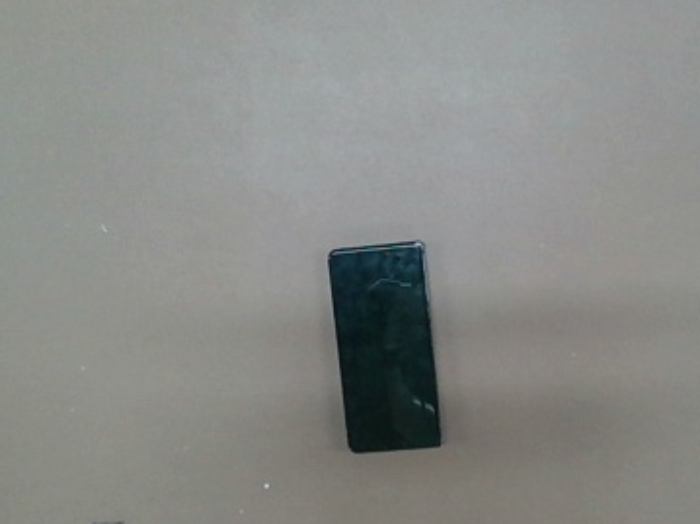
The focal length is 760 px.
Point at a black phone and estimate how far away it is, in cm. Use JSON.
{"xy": [383, 314], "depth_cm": 56.5}
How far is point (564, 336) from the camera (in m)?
0.571
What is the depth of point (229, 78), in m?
0.553
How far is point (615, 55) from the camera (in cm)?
54.5
